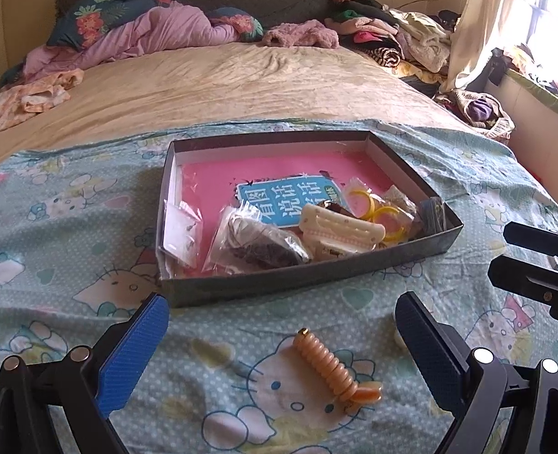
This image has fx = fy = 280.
How far is it from point (322, 348) over to point (270, 162)? (in centimeters)
26.1 cm.

Judging from the image, how far is point (512, 248) from point (214, 37)? (in centimeters)
148.4 cm.

How far does point (512, 248) lie from the point of view of this shot? (in centimeters)
28.6 cm.

